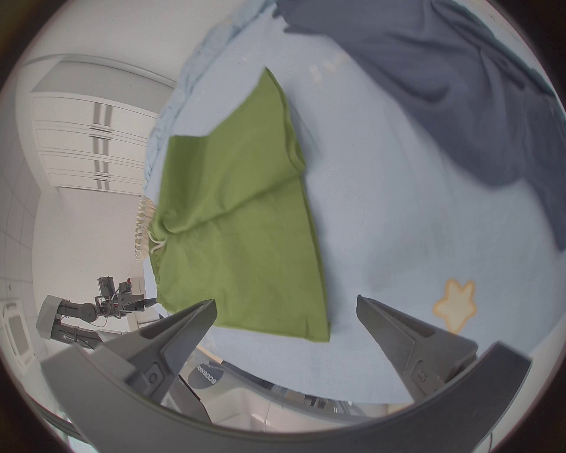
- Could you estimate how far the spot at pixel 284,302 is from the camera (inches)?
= 5.1
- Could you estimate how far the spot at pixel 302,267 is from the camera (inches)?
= 4.9
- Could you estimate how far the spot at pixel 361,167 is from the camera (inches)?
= 4.0
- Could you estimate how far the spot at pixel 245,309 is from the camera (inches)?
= 6.1
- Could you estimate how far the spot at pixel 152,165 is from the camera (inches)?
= 32.4
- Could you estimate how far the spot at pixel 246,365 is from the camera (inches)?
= 6.7
